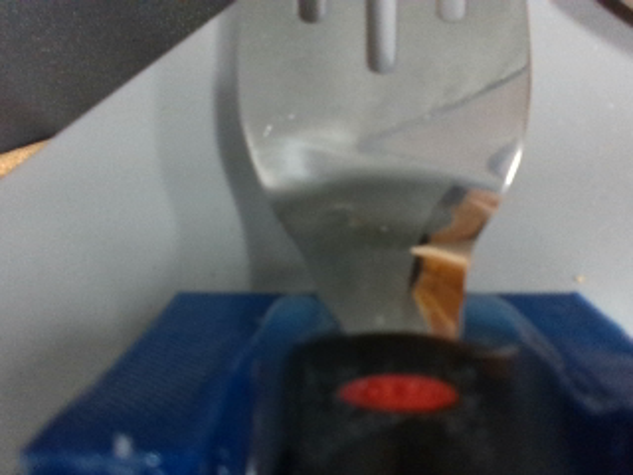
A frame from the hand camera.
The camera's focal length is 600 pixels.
camera-to-spot at pixel <74, 212> distance (centimetres) = 10
the spot at pixel <95, 80> z-depth (centimetres) = 34
farther of the spot at pixel <2, 266> and the spot at pixel <4, 54> = spot at pixel <4, 54>
range to the spot at pixel <24, 135> (centimetres) = 36
depth at the spot at pixel <32, 109> (centimetres) = 35
straight-line distance the spot at pixel <74, 212> to the spot at pixel <24, 135> (centimetres) = 30
